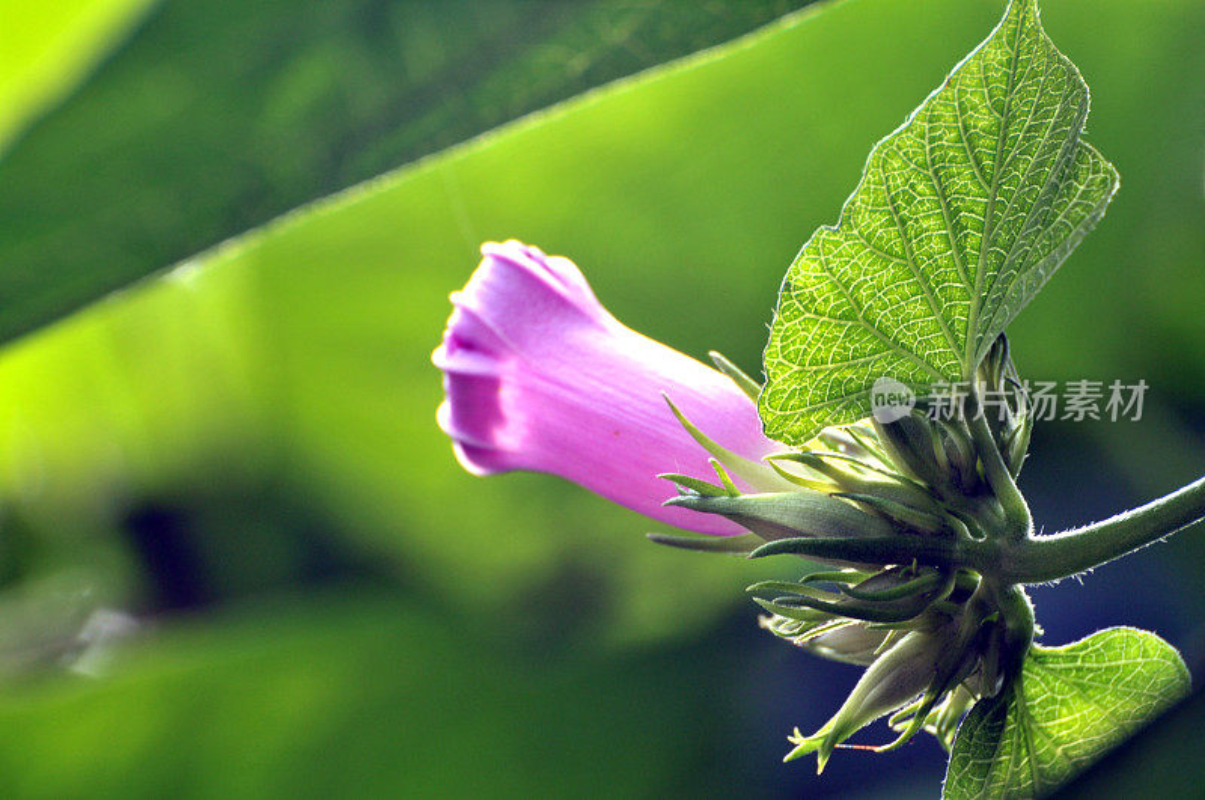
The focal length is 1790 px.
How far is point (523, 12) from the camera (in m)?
0.161
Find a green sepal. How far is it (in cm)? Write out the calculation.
Pixel: (790, 514)
Edges: (666, 502), (892, 529)
Apparent span = sqrt((892 - 666)^2 + (529 - 502)^2) = 228 px
Physical span: about 2.2 cm
Depth = focal length * physical span / apparent span = 1790 * 2.2 / 228 = 17.3 cm
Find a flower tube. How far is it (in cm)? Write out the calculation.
Pixel: (583, 392)
Edges: (451, 317), (779, 488)
Apparent span = sqrt((779 - 451)^2 + (488 - 317)^2) = 370 px
Physical span: about 3.8 cm
Depth = focal length * physical span / apparent span = 1790 * 3.8 / 370 = 18.4 cm
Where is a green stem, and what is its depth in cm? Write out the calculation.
Pixel: (997, 473)
Edges: (967, 396), (1025, 537)
Apparent span = sqrt((1025 - 967)^2 + (537 - 396)^2) = 152 px
Physical span: about 1.5 cm
Depth = focal length * physical span / apparent span = 1790 * 1.5 / 152 = 17.7 cm
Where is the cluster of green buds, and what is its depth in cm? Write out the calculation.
Pixel: (896, 553)
Edges: (821, 767), (1002, 336)
Apparent span = sqrt((1002 - 821)^2 + (767 - 336)^2) = 467 px
Physical span: about 4.6 cm
Depth = focal length * physical span / apparent span = 1790 * 4.6 / 467 = 17.6 cm
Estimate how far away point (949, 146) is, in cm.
15.7
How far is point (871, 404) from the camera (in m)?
0.172
